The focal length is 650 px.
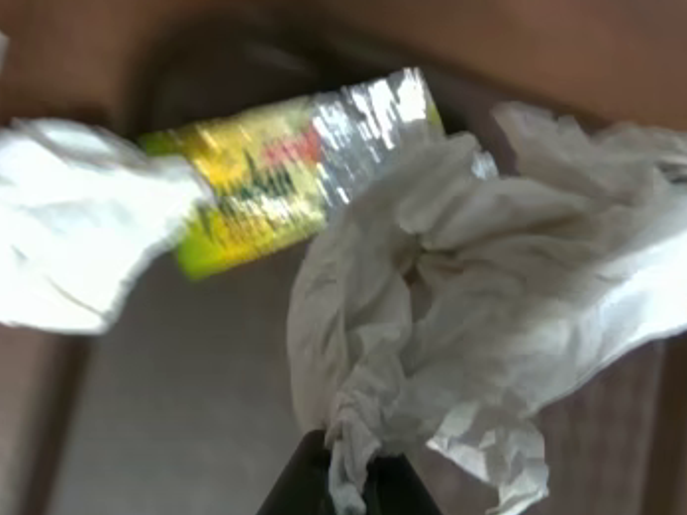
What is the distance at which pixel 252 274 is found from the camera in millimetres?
270

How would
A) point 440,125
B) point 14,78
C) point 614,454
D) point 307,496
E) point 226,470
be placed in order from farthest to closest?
point 614,454 → point 440,125 → point 226,470 → point 14,78 → point 307,496

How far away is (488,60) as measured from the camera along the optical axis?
0.307 metres

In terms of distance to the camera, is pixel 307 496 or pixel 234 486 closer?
pixel 307 496

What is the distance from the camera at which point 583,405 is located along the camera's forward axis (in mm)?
319

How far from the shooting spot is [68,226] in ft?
0.721

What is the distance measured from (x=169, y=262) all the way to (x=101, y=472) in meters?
0.085

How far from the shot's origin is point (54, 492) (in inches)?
9.58

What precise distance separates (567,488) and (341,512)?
10.89 inches

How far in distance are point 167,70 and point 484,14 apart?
0.153 m

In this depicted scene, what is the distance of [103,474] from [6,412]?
1.70 inches

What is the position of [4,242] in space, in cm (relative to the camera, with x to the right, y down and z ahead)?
(-11.4, -0.5, 21.4)

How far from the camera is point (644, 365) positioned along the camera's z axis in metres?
0.331

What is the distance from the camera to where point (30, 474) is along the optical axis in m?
0.243

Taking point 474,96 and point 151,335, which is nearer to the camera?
point 151,335

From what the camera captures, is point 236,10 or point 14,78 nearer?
point 14,78

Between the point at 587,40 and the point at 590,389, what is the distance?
0.176 metres

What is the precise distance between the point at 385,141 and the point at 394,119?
0.034 feet

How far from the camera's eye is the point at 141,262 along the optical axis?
256 millimetres

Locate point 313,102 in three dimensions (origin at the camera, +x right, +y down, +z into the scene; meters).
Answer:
(-0.012, -0.063, 0.260)

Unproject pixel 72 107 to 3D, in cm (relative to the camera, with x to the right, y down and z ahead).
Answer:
(-10.7, -5.9, 25.0)

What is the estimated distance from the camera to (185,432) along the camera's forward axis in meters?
0.260

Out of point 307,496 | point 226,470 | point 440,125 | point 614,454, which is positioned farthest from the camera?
point 614,454
